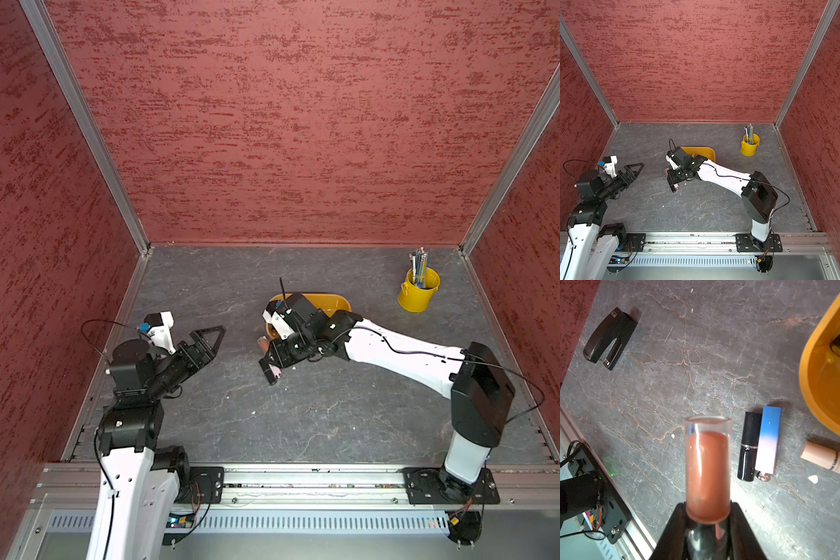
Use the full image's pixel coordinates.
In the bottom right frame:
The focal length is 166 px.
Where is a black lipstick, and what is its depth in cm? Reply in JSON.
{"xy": [748, 445], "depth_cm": 19.3}
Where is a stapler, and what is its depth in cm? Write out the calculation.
Pixel: (608, 339)
Endpoints: (595, 363), (624, 312)
Apparent size = sqrt((624 - 595)^2 + (363 - 312)^2) = 59 px
Real size ≈ 9.9 cm
Distance = focal length * real size / apparent size = 166 * 9.9 / 59 = 27.9 cm
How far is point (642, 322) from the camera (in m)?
0.298
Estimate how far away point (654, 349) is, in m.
0.284
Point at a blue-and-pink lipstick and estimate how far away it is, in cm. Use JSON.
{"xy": [769, 440], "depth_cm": 18.3}
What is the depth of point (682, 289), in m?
0.262
